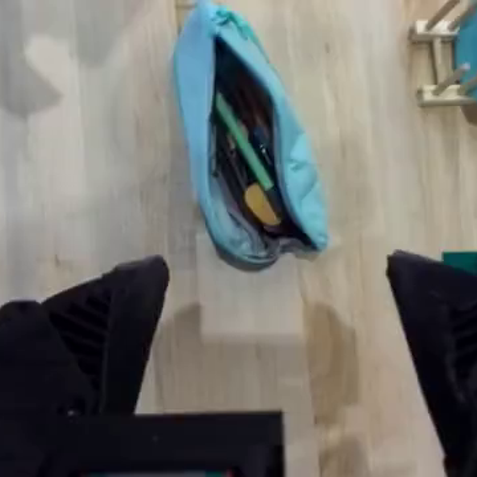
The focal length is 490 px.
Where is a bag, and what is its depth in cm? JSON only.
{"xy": [256, 180], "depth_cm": 42.3}
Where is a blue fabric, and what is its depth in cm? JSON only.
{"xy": [213, 21], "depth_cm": 36.5}
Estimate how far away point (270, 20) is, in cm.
47.6
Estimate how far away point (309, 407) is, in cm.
44.0
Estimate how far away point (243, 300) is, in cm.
44.1
